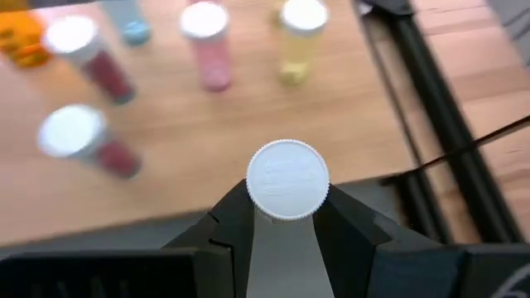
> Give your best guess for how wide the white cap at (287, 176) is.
I'd estimate 2.6 cm.
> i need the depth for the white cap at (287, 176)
The depth is 8.5 cm.
